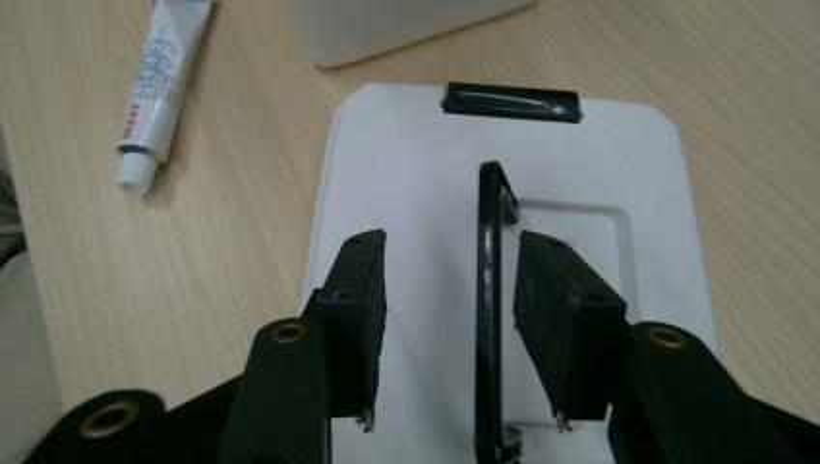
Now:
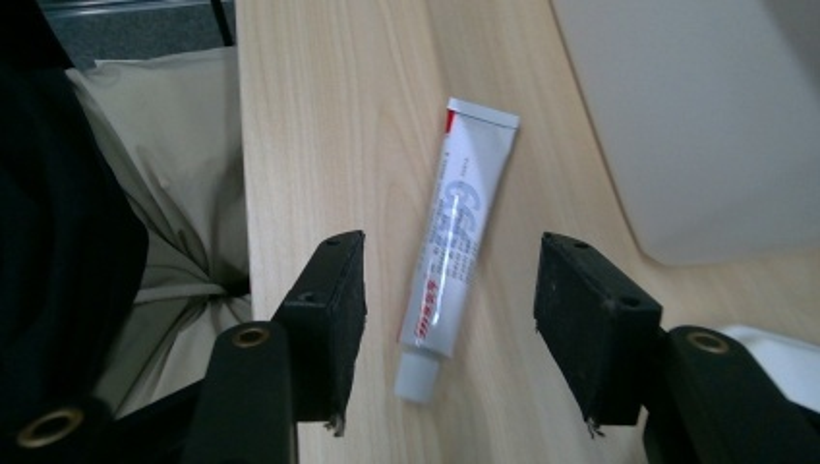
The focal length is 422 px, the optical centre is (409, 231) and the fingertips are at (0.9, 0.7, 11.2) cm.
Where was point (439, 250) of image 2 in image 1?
[141, 84]
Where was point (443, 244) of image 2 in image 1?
[145, 80]
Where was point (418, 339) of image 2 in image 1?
[124, 140]
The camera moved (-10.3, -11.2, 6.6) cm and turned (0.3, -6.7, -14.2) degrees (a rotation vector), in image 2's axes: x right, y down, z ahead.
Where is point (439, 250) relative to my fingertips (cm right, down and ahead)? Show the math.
In image 1: (141, 84)
Lens distortion: small
Without the rotation = (141, 84) rotated by (-0.3, 6.7, 14.2) degrees = (246, 43)
Disparity in y = 43 − 250 = -207 px
Pixels from centre = 43 − 231 = -188 px
Depth = (focal length × move down − pixels from centre × move ahead) / disparity = (422 × (-11.2) − (-188) × 6.6) / (-207) = (-4726.4 − (-1240.8)) / (-207) = -3485.6 / (-207) = 16.8 cm
Right of the camera = (x − centre x) × depth / focal length = (439 − 409) × 16.8 / 422 = 1.2 cm
Down from the camera = (y − centre y) × depth / focal length = (250 − 231) × 16.8 / 422 = 0.8 cm
From the fingertips = (right, down, depth) − fingertips = (1.2, 0.8, 16.8) − (0.9, 0.7, 11.2) = (0.3, 0.1, 5.6) cm
Between the fingers? no
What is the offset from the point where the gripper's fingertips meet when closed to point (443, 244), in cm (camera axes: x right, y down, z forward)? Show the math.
In image 1: (145, 80)
Lens distortion: small
Without the rotation = (145, 80) rotated by (-0.3, 6.7, 14.2) degrees = (250, 40)
Disparity in y = 40 − 244 = -204 px
Pixels from centre = 40 − 231 = -191 px
Depth = (focal length × move down − pixels from centre × move ahead) / disparity = (422 × (-11.2) − (-191) × 6.6) / (-204) = (-4726.4 − (-1260.6)) / (-204) = -3465.8 / (-204) = 17.0 cm
Right of the camera = (x − centre x) × depth / focal length = (443 − 409) × 17.0 / 422 = 1.4 cm
Down from the camera = (y − centre y) × depth / focal length = (244 − 231) × 17.0 / 422 = 0.5 cm
From the fingertips = (right, down, depth) − fingertips = (1.4, 0.5, 17.0) − (0.9, 0.7, 11.2) = (0.5, -0.2, 5.8) cm
Between the fingers? no
